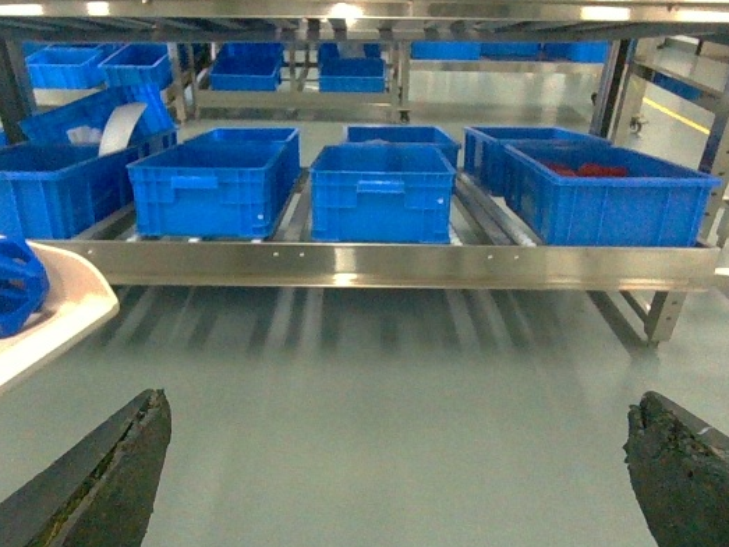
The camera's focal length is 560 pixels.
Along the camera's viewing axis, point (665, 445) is 9 centimetres out.
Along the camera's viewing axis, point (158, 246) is 119 centimetres out.
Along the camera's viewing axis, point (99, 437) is 8 centimetres out.
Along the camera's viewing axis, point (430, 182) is 121 centimetres out.
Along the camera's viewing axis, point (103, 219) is 135 centimetres out.
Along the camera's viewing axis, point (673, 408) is 10 centimetres out.
